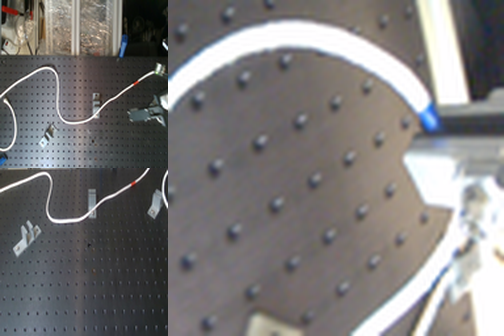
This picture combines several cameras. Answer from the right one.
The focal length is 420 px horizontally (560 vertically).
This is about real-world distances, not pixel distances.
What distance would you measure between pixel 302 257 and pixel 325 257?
1.6 centimetres

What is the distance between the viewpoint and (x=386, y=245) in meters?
0.26

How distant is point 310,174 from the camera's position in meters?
0.22

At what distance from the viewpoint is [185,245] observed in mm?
183

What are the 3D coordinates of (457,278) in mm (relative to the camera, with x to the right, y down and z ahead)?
(88, 60, 292)

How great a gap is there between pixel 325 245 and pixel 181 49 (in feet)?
0.36

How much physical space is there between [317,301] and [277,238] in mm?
38

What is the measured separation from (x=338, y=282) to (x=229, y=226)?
0.07 metres

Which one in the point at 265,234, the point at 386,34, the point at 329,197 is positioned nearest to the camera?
the point at 265,234

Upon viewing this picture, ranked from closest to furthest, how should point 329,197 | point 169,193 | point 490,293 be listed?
point 169,193
point 329,197
point 490,293

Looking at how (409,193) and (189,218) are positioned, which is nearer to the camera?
(189,218)

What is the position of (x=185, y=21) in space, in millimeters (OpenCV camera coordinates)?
(-70, -51, 182)

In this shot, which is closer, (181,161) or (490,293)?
(181,161)

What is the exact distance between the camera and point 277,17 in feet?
0.69

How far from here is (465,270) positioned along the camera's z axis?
29.2cm

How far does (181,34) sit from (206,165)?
0.157 ft

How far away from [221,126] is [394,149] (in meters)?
0.11

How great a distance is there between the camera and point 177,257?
18.0 cm

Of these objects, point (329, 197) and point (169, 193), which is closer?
point (169, 193)

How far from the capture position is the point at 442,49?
11.88 inches

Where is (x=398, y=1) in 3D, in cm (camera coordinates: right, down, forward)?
(4.1, -8.2, 26.6)

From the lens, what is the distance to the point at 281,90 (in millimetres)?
213

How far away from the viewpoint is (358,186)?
9.58 inches
